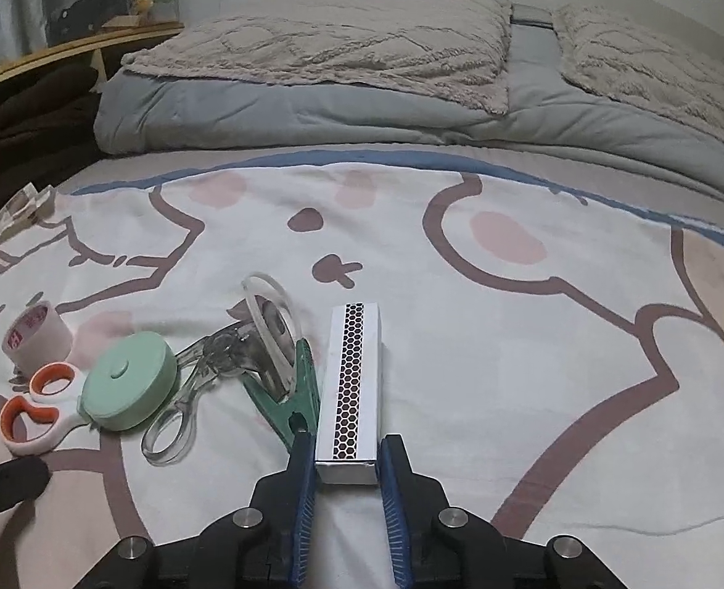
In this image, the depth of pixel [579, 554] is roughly 56 mm.
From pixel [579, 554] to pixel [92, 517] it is 151 mm.
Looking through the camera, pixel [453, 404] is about 132 mm away.
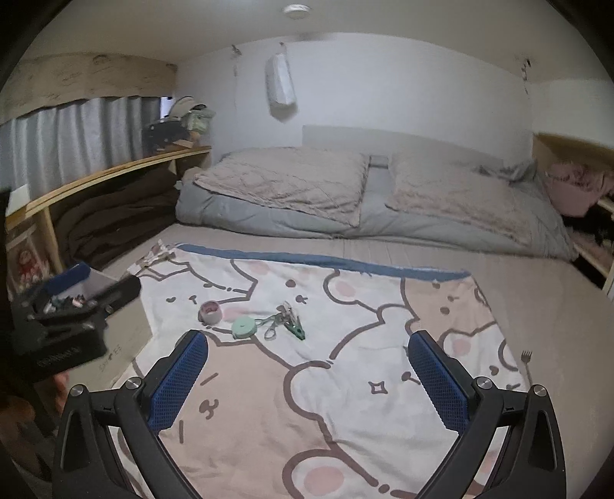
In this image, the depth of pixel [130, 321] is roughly 325 mm.
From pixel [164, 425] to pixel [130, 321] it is 378 mm.
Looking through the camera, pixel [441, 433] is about 225 mm away.
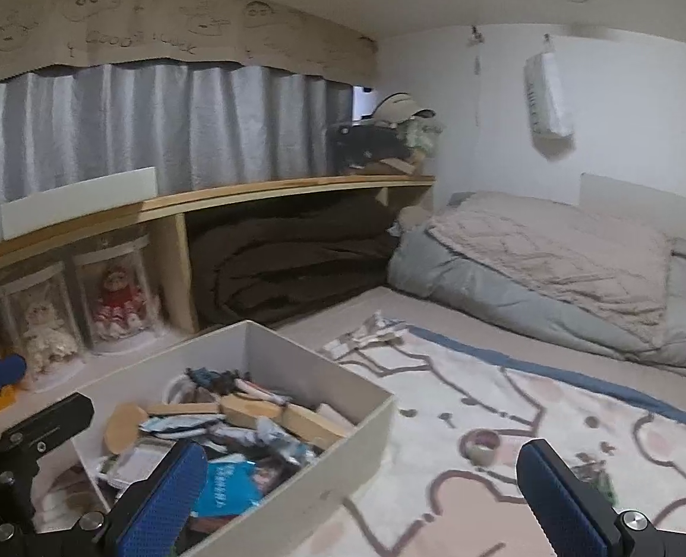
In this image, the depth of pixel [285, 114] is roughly 1159 mm.
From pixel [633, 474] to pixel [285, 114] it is 1304 mm.
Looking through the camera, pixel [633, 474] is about 323 mm away.
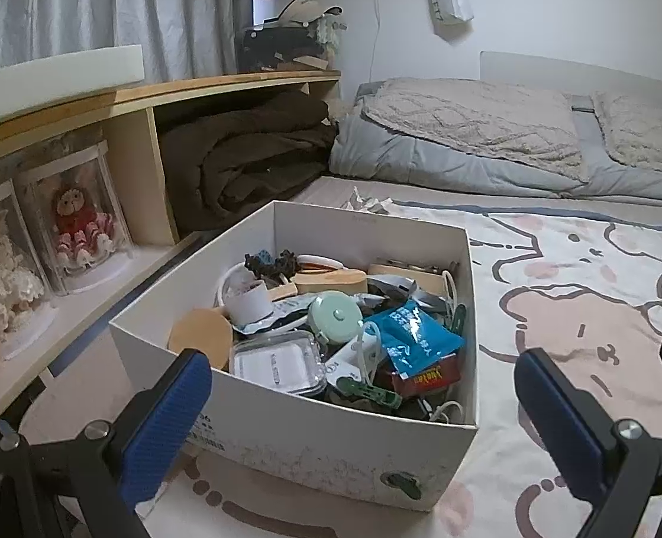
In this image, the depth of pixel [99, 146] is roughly 467 mm.
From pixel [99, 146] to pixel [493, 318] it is 631 mm.
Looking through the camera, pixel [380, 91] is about 1072 mm away.
